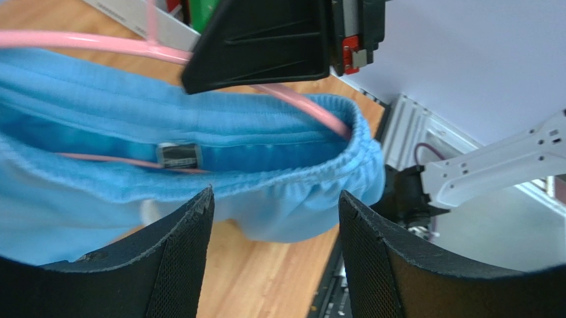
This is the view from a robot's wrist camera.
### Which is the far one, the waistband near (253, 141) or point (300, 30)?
The waistband near (253, 141).

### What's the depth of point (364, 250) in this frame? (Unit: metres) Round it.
0.10 metres.

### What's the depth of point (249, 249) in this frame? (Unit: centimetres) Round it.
51 centimetres.

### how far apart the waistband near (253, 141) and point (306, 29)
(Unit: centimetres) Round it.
9 centimetres.

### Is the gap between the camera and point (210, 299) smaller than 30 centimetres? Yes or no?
No.

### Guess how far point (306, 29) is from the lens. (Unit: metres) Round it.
0.16 metres.

